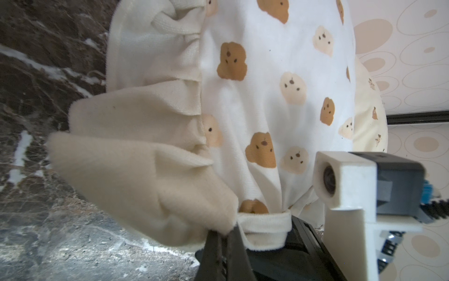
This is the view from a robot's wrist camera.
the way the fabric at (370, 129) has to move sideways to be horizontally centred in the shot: left.
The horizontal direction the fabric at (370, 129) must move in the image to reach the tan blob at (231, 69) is left.
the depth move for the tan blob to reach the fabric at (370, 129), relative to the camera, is farther
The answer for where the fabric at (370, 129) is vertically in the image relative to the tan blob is down.
